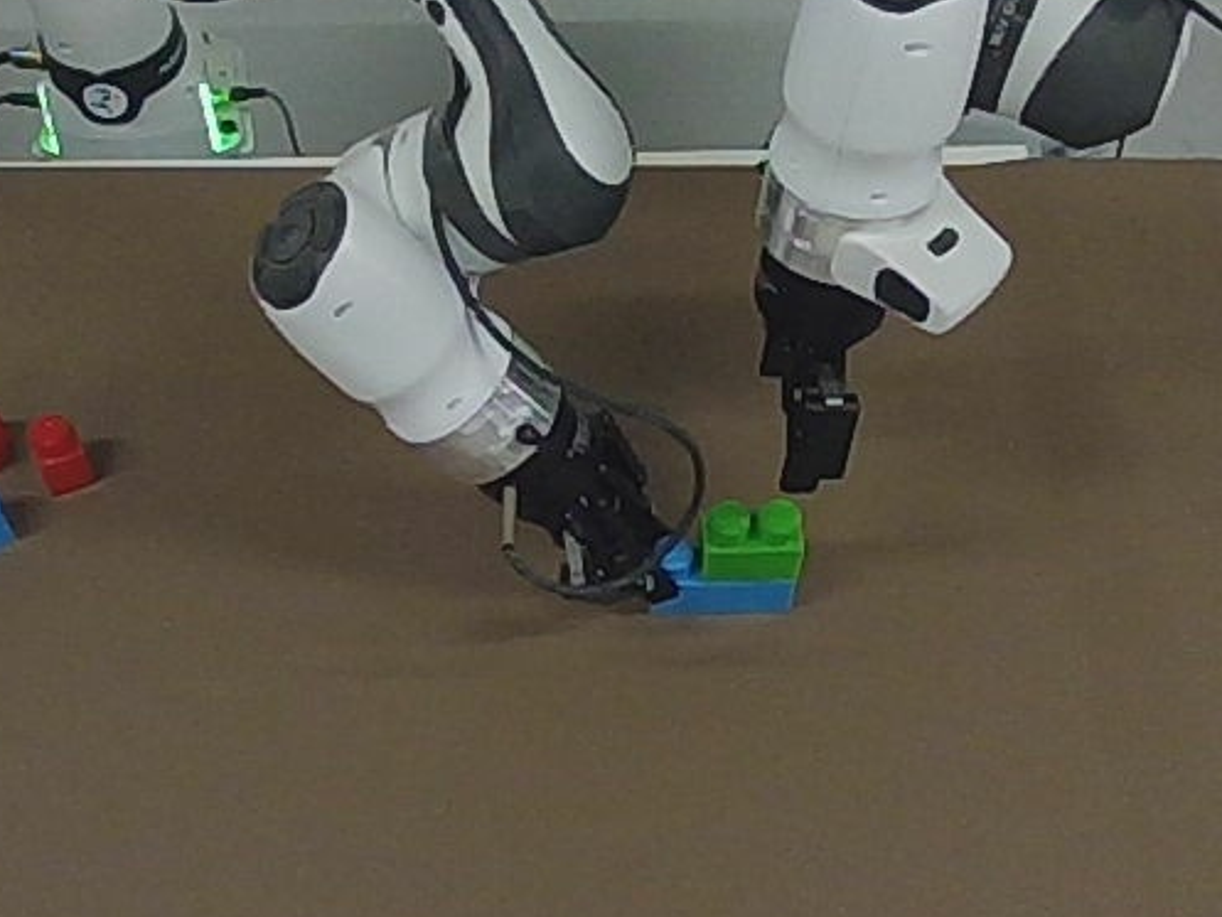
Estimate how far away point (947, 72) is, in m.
0.677
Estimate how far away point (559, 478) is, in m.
0.864
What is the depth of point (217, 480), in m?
1.056
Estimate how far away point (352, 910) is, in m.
0.883
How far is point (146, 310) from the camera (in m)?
1.143
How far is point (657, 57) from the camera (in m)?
1.962
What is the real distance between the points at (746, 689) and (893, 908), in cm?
16.1
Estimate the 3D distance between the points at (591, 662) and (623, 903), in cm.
16.0
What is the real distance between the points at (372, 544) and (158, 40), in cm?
51.5
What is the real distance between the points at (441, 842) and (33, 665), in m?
0.293
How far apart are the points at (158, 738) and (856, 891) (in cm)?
43.9
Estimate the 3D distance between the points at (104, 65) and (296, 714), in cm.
61.6
